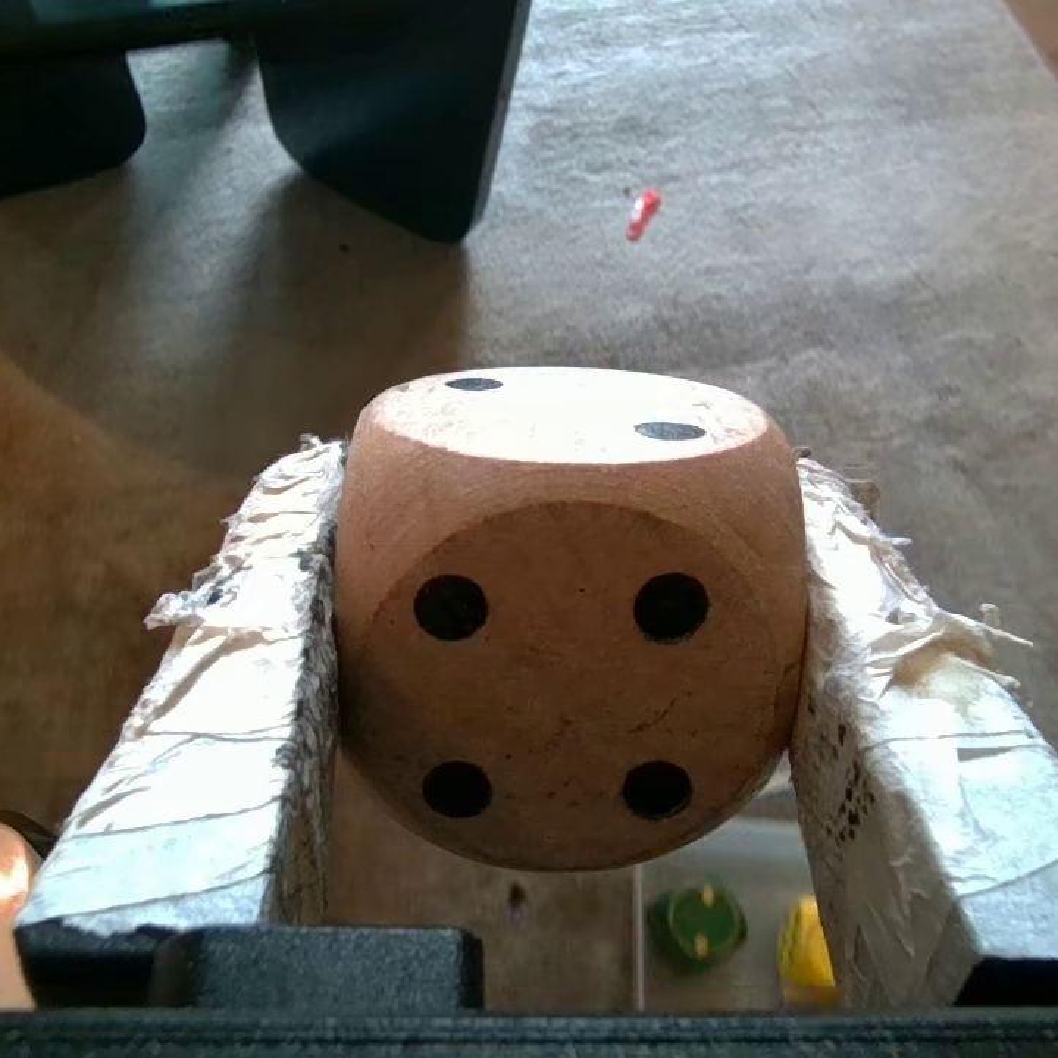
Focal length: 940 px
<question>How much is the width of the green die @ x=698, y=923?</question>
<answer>5.9 centimetres</answer>
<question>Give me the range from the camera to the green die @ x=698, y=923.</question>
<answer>60.4 centimetres</answer>
